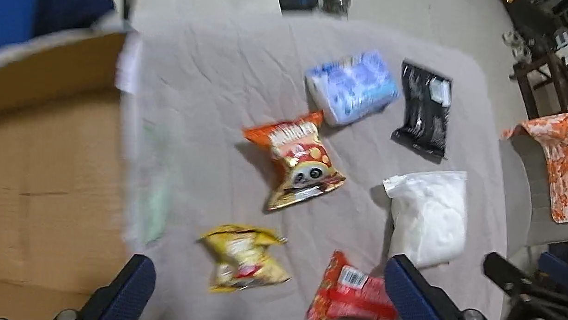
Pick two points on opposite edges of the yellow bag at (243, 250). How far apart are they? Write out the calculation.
Physical span ≈ 6.8 cm
Edges: (239, 224), (250, 287)
Span in the image = √((250 − 239)² + (287 − 224)²) = 64 px
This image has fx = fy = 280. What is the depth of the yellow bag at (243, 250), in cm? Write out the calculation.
Distance from the camera = focal length × physical span ÷ span in the image = 280 × 6.8 ÷ 64 = 29.8 cm
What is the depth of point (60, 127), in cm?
29.3
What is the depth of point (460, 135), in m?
0.353
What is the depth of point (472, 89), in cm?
37.7
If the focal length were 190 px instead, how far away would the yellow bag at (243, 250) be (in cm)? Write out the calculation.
Distance from the camera = focal length × physical span ÷ span in the image = 190 × 6.8 ÷ 64 = 20.2 cm
